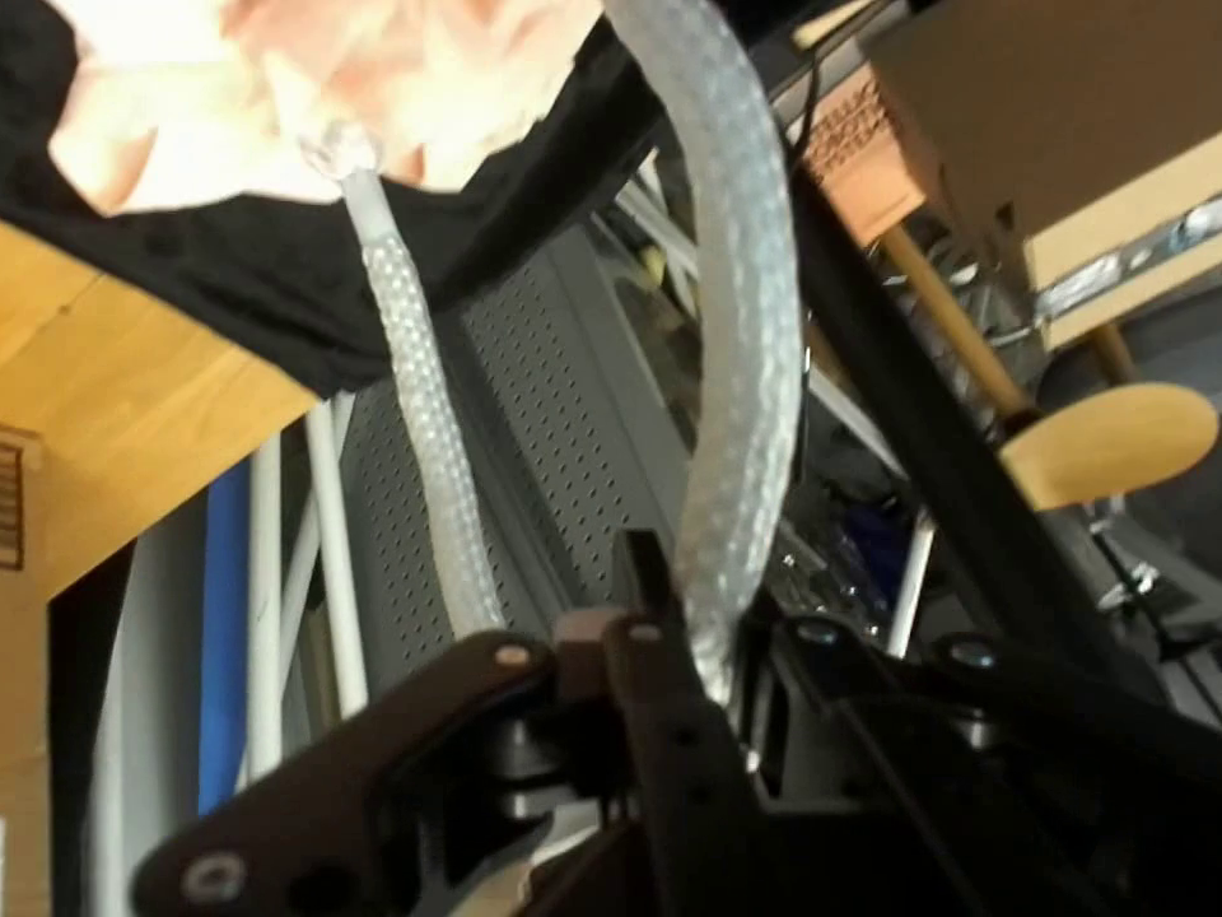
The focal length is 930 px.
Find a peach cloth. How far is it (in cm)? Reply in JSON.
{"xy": [213, 78], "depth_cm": 33.7}
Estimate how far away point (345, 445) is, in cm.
129.7
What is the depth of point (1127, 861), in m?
0.10
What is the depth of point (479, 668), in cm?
11.6
